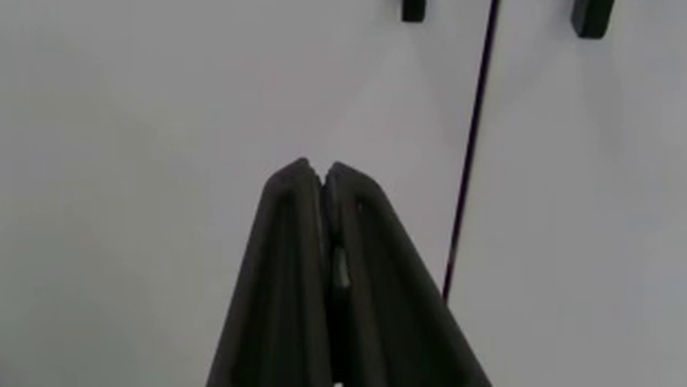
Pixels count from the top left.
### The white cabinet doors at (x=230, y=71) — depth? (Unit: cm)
38.4

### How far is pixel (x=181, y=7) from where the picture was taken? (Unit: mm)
363

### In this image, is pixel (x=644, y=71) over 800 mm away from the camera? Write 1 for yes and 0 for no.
0

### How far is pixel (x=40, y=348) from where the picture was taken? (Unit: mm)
550

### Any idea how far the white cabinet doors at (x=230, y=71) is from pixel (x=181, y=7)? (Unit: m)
0.042

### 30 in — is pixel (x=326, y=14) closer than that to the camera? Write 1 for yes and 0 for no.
1

